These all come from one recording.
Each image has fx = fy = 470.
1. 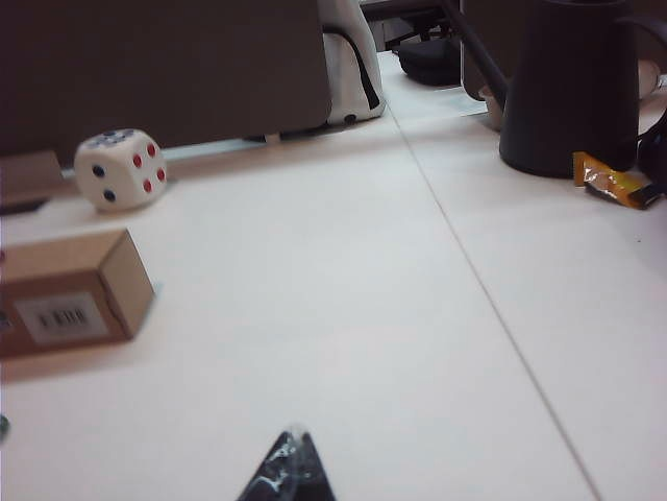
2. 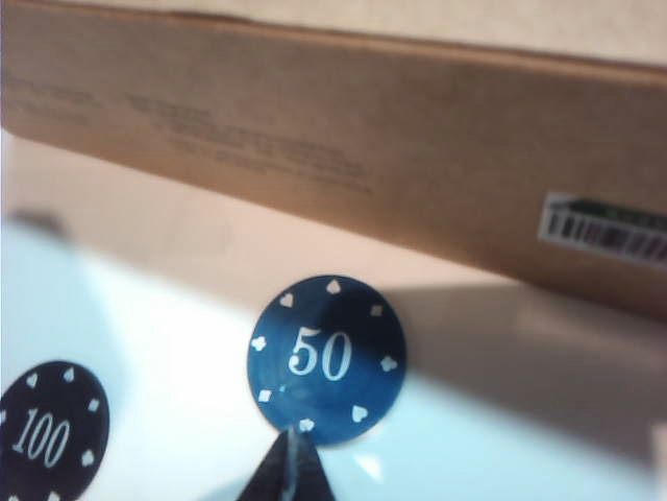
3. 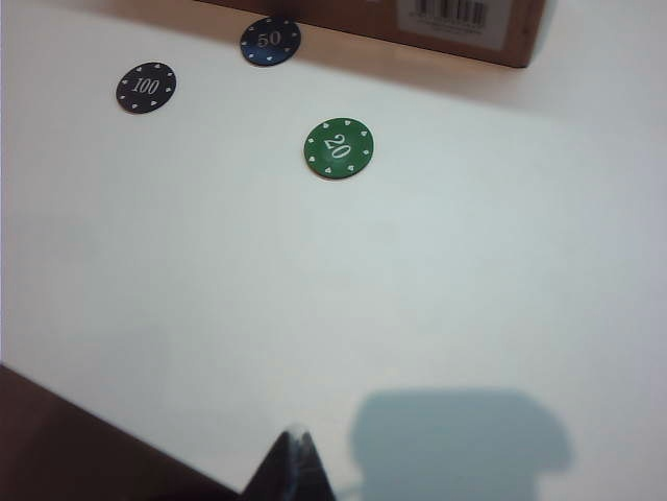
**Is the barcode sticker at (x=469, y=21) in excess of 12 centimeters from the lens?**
Yes

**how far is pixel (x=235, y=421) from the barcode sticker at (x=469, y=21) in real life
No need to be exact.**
23 centimeters

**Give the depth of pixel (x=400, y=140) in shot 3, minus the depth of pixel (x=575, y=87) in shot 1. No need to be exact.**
-21 centimeters

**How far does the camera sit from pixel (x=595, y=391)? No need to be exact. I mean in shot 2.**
10 centimeters

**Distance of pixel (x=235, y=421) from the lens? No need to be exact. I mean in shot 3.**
21 centimeters

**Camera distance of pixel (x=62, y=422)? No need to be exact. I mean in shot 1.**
31 centimeters

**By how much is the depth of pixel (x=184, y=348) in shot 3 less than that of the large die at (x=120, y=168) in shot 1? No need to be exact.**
35 centimeters

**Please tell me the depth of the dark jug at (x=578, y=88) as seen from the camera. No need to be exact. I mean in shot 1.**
47 centimeters

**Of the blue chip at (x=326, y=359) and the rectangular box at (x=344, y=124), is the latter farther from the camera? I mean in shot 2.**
No

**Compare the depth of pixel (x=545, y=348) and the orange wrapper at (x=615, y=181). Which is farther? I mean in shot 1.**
The orange wrapper at (x=615, y=181)

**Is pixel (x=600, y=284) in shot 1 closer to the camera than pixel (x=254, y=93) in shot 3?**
No

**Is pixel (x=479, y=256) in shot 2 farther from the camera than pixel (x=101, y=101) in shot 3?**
No

